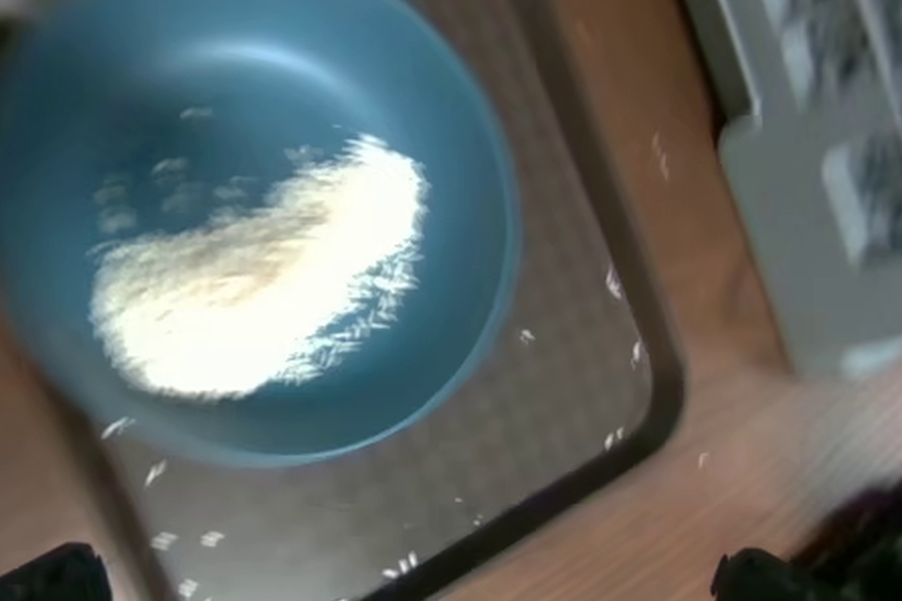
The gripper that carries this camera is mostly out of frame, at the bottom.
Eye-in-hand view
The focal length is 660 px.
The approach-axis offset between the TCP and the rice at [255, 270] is 20.4 centimeters.
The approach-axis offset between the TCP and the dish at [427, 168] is 24.4 centimeters.
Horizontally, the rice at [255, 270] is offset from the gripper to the left.
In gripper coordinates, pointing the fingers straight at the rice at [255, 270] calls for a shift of 6.8 centimeters to the left and 2.3 centimeters down.
